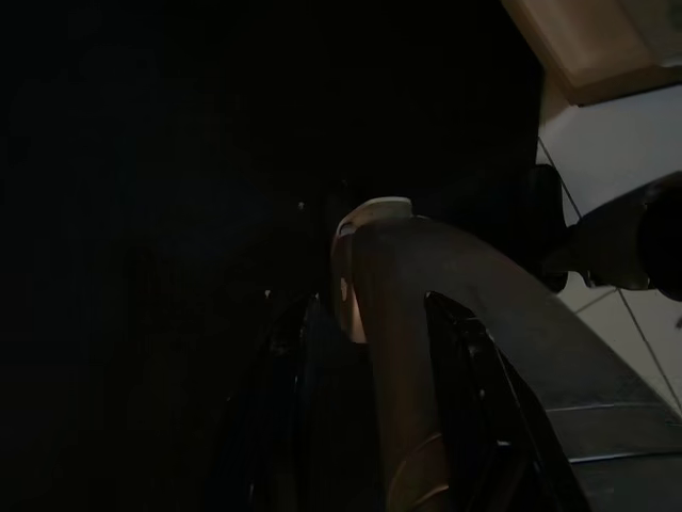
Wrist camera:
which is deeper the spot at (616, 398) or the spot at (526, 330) The spot at (526, 330).
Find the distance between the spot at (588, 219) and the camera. 0.474 meters.
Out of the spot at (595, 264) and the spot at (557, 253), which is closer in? The spot at (595, 264).
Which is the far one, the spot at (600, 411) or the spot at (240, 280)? The spot at (240, 280).
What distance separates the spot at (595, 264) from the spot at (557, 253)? 0.108 meters.
